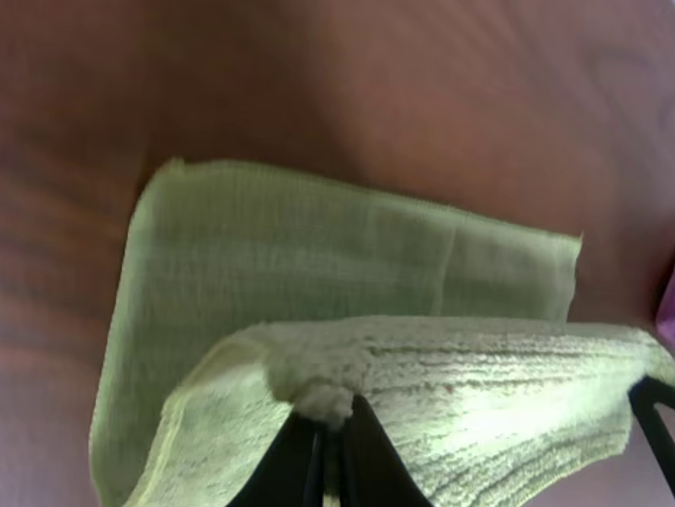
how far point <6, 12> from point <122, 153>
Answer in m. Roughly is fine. roughly 0.05 metres
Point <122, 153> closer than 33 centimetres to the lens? yes
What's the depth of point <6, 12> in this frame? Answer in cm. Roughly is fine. roughly 14 centimetres
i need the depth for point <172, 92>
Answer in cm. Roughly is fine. roughly 17 centimetres
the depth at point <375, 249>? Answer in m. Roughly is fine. roughly 0.23 metres
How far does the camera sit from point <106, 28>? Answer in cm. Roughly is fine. roughly 15 centimetres
